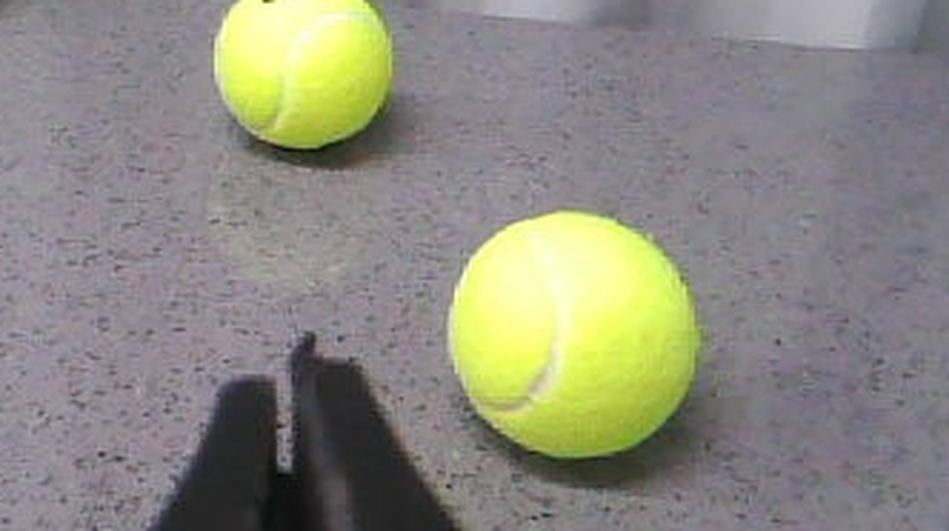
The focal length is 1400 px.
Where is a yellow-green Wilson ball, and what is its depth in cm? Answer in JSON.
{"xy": [573, 315], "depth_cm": 36.6}
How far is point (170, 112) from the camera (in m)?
0.569
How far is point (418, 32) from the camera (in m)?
0.659
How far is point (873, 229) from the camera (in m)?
0.516
